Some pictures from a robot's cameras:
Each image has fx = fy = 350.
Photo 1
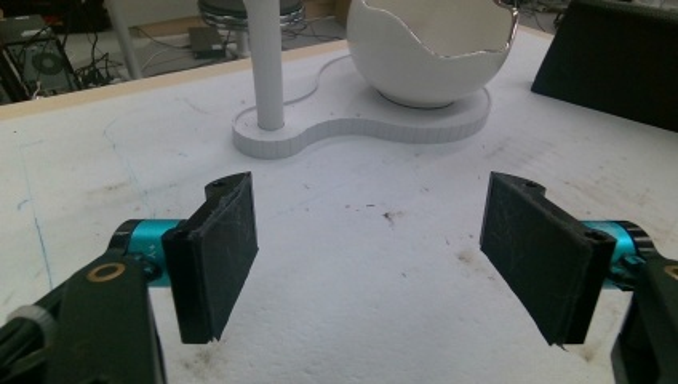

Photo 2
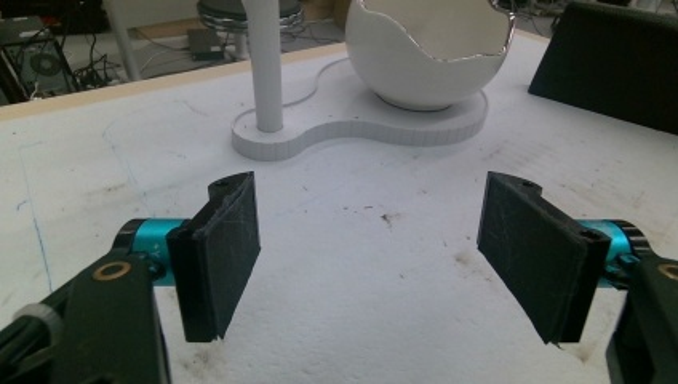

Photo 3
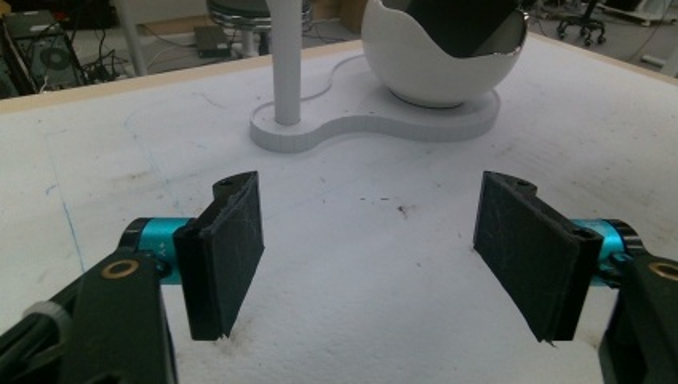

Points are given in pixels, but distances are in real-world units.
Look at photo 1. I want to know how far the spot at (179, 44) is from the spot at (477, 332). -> 2362 millimeters
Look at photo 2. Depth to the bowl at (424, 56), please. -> 247 millimeters
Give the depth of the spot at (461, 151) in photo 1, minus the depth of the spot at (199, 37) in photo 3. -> -1752 millimeters
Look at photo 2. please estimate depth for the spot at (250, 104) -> 319 millimeters
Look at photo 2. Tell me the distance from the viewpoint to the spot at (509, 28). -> 278 millimeters
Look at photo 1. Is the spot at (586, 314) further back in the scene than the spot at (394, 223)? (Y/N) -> N
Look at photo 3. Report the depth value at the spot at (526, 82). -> 417 millimeters
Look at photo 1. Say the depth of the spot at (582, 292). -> 72 millimeters
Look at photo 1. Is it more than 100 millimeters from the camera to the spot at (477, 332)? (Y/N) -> Y
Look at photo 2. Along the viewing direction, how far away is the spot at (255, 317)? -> 165 millimeters
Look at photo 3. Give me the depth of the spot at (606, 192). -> 262 millimeters
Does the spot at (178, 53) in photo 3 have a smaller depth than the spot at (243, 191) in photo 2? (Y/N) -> N
